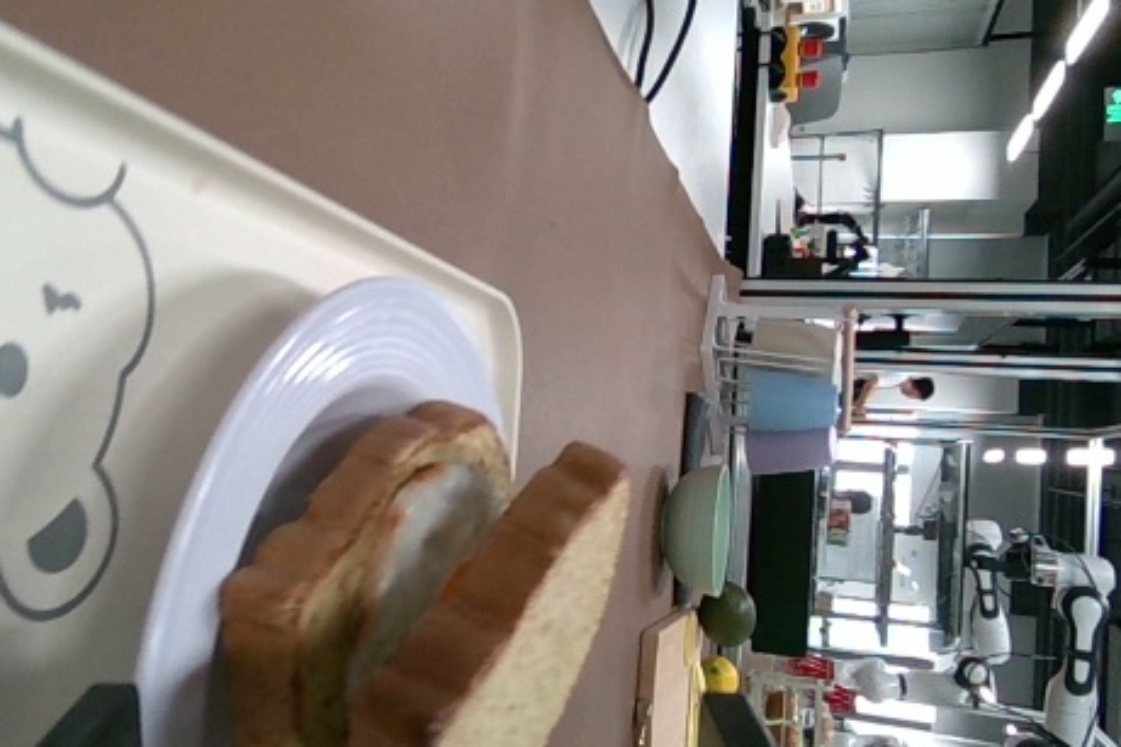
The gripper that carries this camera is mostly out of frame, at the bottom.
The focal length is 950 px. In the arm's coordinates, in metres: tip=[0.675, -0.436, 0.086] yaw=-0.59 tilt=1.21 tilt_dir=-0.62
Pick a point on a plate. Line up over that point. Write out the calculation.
Plate: pixel (380, 349)
Spot straight below the gripper: (30, 674)
Offset right in the picture ≈ 0.104 m
Offset up in the picture ≈ 0.061 m
Picture right, in the arm's axes = (cos(yaw), sin(yaw)) = (cos(-0.59), sin(-0.59)) = (0.831, -0.556)
Picture up, in the arm's axes = (-sin(yaw), cos(yaw)) = (0.556, 0.831)
Move = offset right × picture right + offset up × picture up = 0.104 × (0.831, -0.556) + 0.061 × (0.556, 0.831) = (0.120, -0.007) m
New position = tip + move = (0.675, -0.436) + (0.120, -0.007) = (0.795, -0.443) m
Distance to move = √(0.120² + (-0.007)²) = 0.120 m
Lined up before the move (within 0.02 m)? 0.120 ≥ 0.02, so no
